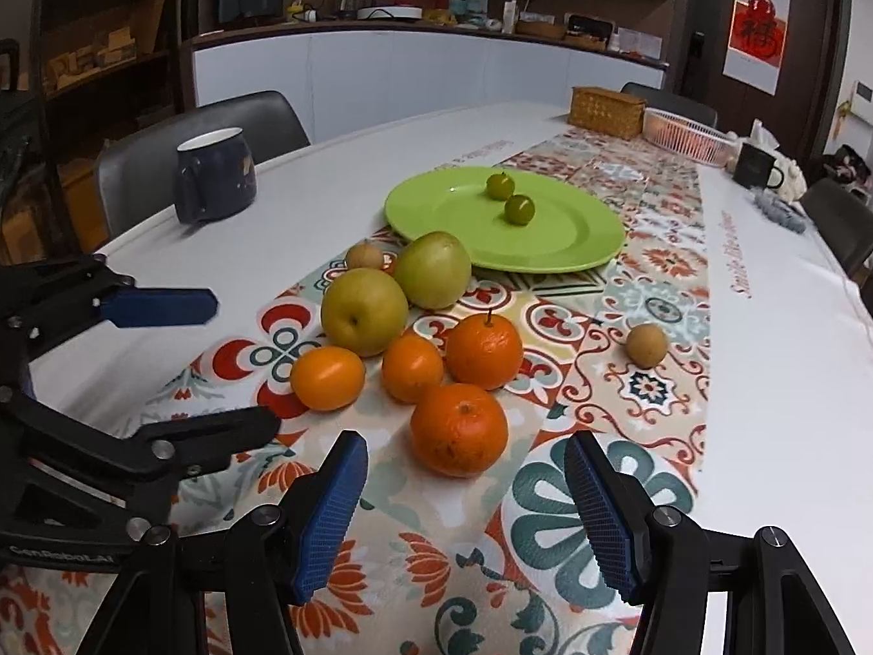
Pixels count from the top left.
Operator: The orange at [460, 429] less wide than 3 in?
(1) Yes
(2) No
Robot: (1)
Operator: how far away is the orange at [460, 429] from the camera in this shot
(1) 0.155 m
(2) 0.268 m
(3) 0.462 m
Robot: (1)
